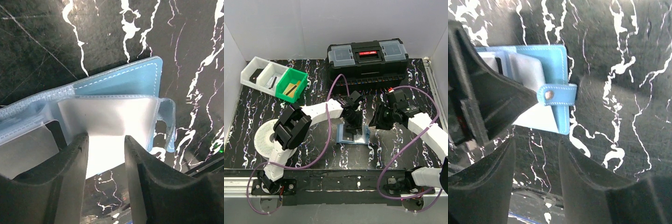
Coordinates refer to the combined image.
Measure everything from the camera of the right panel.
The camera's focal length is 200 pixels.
Q1. Forward gap along the approach axis between gripper tips and the strap seen at x=559, y=94 in inches?
A1. about 2.7 inches

Q2. what's the side-to-side gap from the fingers to the strap seen at x=559, y=94
Give it in inches.
A2. 0.9 inches right

